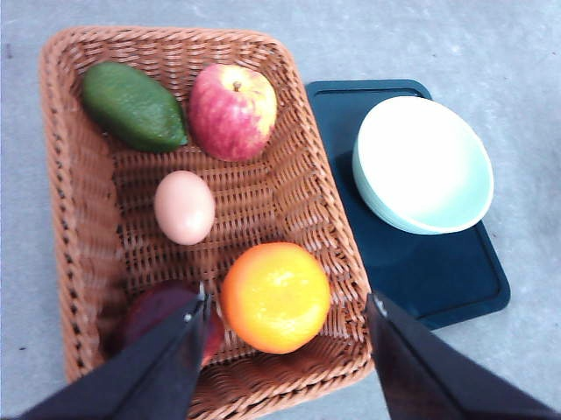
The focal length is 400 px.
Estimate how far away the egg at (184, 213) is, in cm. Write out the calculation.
True size ~ 5.7 cm
Edges: (184, 171), (184, 244)
Apparent size = 244 - 171 = 73 px
Depth = focal length * true size / apparent size = 400 * 5.7 / 73 = 31.2 cm
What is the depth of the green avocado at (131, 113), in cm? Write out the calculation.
True size ~ 5.2 cm
Edges: (117, 135), (155, 79)
Apparent size = sqrt((155 - 117)**2 + (135 - 79)**2) = 68 px
Depth = focal length * true size / apparent size = 400 * 5.2 / 68 = 30.6 cm
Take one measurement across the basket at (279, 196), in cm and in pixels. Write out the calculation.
True size ~ 19.6 cm
Edges: (55, 232), (341, 207)
Apparent size = sqrt((341 - 55)**2 + (232 - 207)**2) = 287 px
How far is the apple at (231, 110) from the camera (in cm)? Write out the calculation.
True size ~ 7.4 cm
Edges: (217, 157), (244, 68)
Apparent size = sqrt((244 - 217)**2 + (157 - 68)**2) = 93 px
Depth = focal length * true size / apparent size = 400 * 7.4 / 93 = 31.8 cm
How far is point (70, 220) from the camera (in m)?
0.249
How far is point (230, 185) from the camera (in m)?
0.351
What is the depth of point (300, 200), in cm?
33.4
